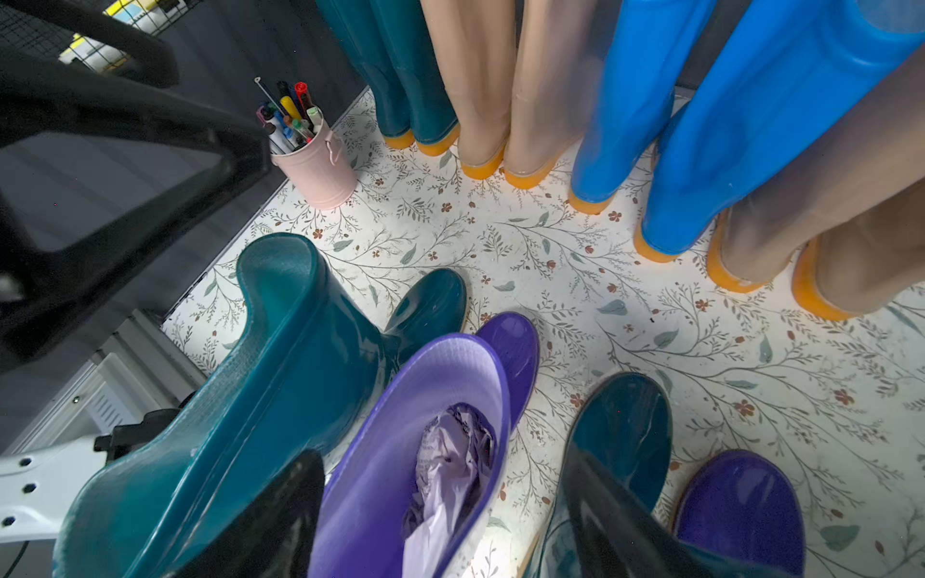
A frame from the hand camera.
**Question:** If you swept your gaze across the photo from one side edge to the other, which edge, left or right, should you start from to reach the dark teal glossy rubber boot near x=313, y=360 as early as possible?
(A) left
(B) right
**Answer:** A

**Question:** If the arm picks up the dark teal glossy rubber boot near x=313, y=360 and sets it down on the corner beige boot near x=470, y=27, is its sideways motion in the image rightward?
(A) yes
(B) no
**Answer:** A

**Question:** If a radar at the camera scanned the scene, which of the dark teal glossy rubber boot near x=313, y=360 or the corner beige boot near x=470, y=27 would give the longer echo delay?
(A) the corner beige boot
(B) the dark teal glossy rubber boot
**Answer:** A

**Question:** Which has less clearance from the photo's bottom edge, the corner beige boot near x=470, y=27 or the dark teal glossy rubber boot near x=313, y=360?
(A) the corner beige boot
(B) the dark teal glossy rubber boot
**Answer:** B

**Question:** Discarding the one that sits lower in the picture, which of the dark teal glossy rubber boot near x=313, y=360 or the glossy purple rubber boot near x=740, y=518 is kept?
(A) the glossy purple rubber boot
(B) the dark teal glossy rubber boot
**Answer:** B

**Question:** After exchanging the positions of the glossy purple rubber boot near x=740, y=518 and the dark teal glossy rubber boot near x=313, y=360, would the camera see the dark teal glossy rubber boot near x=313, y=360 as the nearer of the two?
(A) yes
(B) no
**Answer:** B

